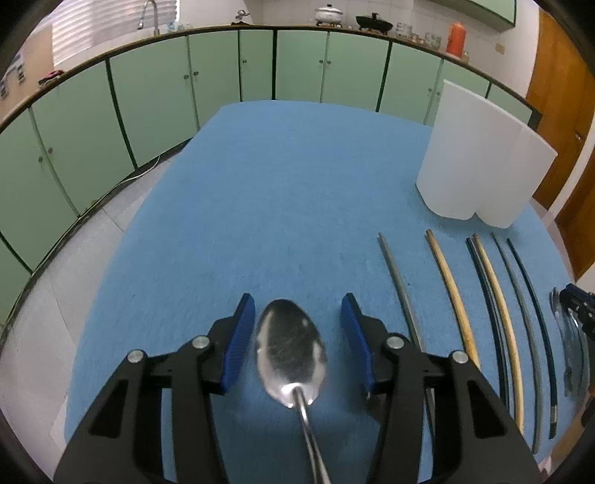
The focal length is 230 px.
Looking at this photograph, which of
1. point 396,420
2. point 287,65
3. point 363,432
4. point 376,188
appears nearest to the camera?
point 396,420

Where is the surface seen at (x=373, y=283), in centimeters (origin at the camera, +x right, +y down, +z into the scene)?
(5.0, 2.6, 14.8)

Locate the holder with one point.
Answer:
[479,160]

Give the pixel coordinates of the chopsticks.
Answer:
(505, 314)

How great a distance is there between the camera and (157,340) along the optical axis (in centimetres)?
11.3

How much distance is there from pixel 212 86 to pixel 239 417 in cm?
165.8

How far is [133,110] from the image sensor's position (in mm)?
804

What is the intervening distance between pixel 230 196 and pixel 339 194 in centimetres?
9.9

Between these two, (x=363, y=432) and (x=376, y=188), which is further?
(x=376, y=188)

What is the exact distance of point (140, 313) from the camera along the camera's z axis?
0.399 feet

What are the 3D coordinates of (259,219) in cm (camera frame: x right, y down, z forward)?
(-3.2, -2.1, 17.9)

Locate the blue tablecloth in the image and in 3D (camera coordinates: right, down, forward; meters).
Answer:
(279,186), at (-0.019, -0.054, 0.206)

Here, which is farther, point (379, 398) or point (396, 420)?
point (379, 398)

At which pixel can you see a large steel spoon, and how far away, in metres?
(292, 357), 0.100 metres

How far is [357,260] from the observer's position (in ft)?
0.522

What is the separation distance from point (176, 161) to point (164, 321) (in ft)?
0.645

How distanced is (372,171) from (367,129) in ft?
0.431

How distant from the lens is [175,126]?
1.110 metres

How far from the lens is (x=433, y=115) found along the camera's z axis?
4.117ft

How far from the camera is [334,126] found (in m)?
0.308

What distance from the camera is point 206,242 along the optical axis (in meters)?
0.161
